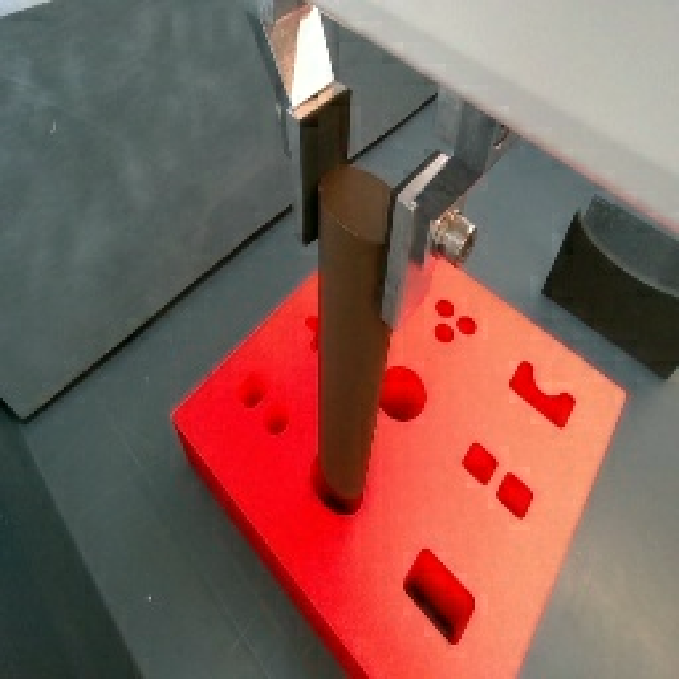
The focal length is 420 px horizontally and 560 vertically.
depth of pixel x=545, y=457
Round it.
The range from the camera to pixel x=545, y=457 is 11 inches.
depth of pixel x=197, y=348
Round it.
The range from the camera to pixel x=197, y=348 is 15 inches.
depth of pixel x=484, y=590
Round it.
The range from the camera to pixel x=484, y=590 is 9 inches.
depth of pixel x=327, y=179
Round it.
The range from the camera to pixel x=327, y=179 is 6 inches.
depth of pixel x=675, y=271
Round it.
The range from the camera to pixel x=675, y=271 is 16 inches.
